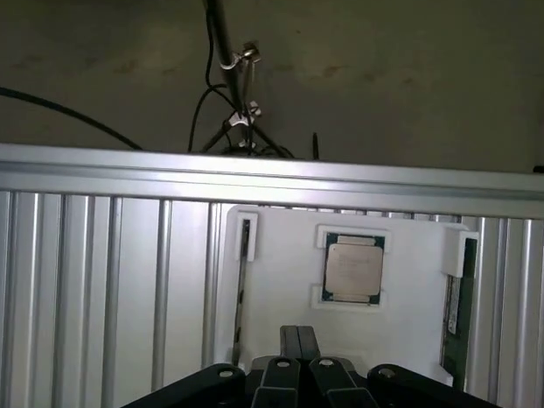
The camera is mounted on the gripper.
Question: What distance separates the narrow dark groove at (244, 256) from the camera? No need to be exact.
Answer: 256 mm

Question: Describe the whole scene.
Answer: A black gripper reaches over a white holder resting on a ribbed silver surface. The holder carries a square processor chip, with a green circuit board on its right side and a narrow slot on its left. Beyond the metal edge are a plain floor, black cables and a dark stand.

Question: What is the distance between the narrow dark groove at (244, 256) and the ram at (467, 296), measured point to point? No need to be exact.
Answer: 167 mm

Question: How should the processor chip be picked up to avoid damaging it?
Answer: Gently, by its edges.

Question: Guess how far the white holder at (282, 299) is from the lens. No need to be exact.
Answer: 270 mm

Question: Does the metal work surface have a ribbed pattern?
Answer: Yes, it is ribbed.

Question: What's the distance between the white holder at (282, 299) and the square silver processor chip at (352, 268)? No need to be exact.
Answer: 60 mm

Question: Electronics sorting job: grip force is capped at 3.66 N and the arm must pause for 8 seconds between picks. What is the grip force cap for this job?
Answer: The grip force is capped at 3.66 N.

